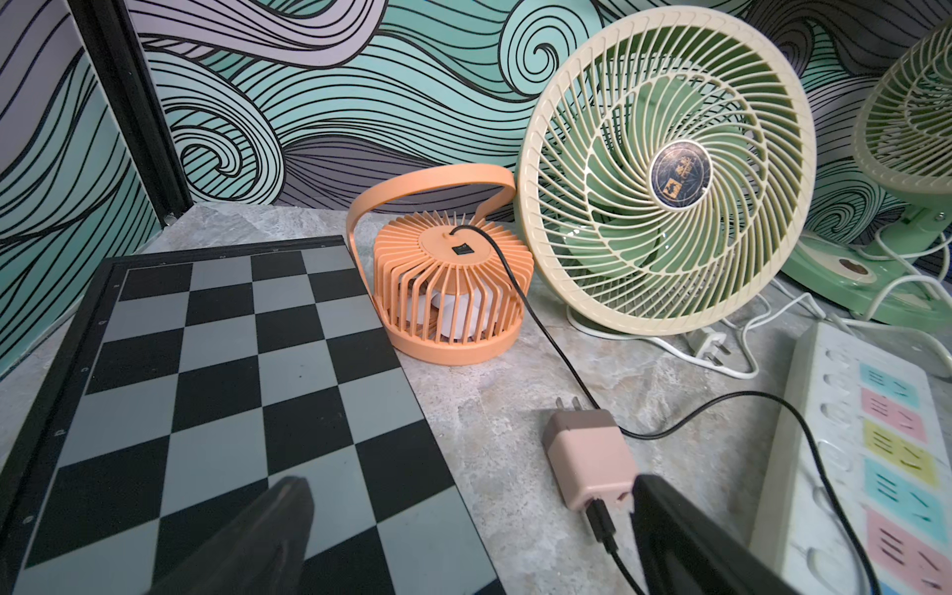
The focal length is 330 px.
Is the small orange fan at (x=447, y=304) positioned to the left or right of the gripper in this frame?
left

Straight-line distance, gripper fingertips to the power strip?
327 mm

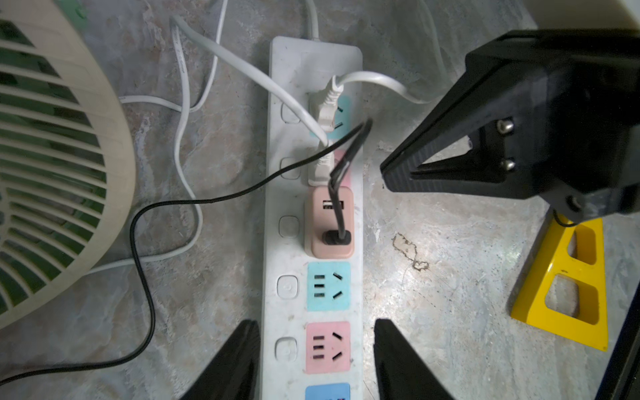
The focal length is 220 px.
Straight-line distance, gripper fingertips to the power strip?
77 mm

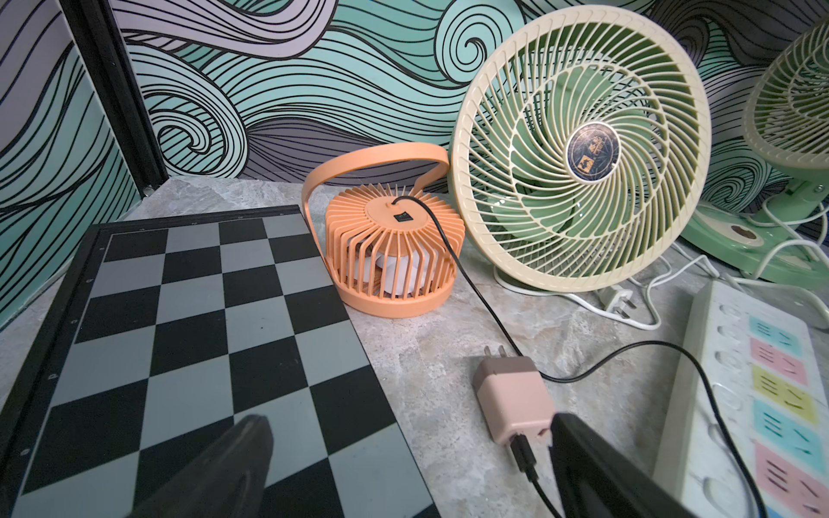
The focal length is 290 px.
Straight-line distance, gripper fingertips to the small orange fan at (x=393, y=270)?
140 mm

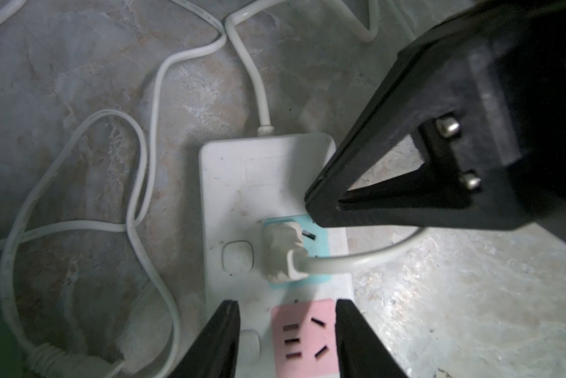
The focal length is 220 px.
Straight-line distance, gripper fingertips to the power strip?
64 mm

